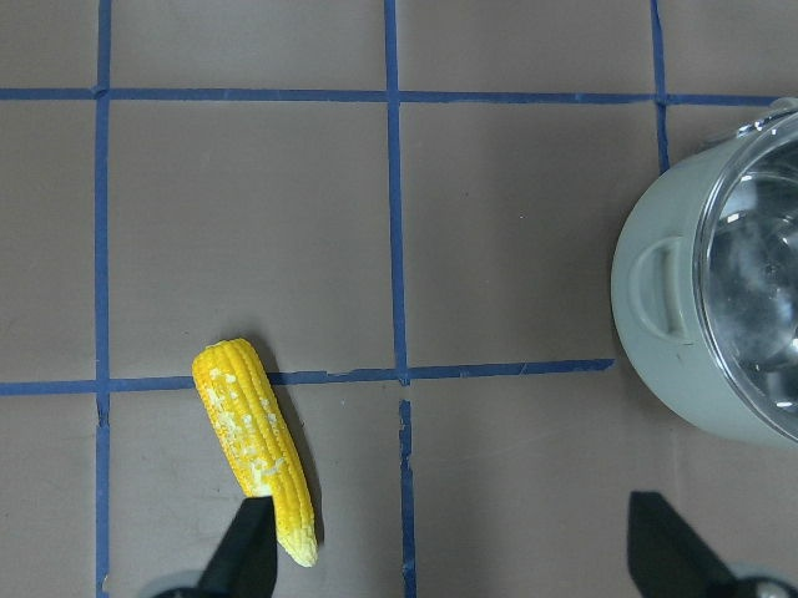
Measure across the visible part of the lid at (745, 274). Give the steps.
Actual size ~ 17.4 cm
Endpoints: (745, 142), (745, 403)
Size in the image = 403 - 142 = 261 px
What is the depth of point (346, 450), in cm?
47.6
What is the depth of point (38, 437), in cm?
45.1
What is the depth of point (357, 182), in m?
0.49
